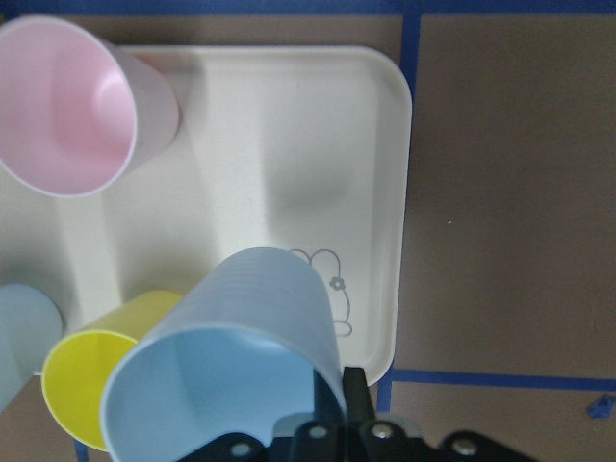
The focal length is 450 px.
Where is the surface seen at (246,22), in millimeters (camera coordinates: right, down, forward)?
(-37, -123, 262)

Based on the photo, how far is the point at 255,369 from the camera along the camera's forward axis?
182 millimetres

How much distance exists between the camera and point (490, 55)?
0.846ft

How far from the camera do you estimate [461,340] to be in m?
0.311

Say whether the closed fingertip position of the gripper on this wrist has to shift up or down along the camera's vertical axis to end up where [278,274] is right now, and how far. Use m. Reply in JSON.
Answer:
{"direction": "up", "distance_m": 0.042}

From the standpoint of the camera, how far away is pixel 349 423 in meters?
0.123

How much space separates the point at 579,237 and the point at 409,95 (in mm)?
144

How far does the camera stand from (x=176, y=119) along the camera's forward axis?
0.884ft

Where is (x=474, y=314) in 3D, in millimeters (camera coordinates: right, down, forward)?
(112, 55, 304)

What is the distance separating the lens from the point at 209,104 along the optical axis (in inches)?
10.79

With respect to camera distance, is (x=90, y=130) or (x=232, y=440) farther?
(x=90, y=130)

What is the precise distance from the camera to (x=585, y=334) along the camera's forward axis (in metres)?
0.303

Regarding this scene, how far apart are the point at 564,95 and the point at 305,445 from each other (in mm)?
252

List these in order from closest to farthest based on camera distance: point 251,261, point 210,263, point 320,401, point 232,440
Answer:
point 232,440 → point 320,401 → point 251,261 → point 210,263

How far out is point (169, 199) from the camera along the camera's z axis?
0.293 meters

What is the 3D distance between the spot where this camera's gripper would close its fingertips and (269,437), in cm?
3.3

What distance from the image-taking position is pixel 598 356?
30.7 cm

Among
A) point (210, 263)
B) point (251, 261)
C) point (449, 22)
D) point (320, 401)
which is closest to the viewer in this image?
point (320, 401)

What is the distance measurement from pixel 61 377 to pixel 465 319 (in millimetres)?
253

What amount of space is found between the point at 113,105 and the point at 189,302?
0.183 meters

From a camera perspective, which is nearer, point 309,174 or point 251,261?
point 251,261

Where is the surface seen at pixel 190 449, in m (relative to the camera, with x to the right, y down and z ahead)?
(-0.042, 0.075, 0.154)

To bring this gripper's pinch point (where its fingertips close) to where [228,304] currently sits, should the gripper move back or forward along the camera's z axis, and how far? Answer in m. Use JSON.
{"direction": "back", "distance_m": 0.028}

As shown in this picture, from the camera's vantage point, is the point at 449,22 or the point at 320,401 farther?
the point at 449,22

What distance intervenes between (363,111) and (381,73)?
0.024 meters

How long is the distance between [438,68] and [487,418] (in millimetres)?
247

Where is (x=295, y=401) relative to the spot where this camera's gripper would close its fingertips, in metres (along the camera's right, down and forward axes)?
(-0.018, 0.008, 0.012)
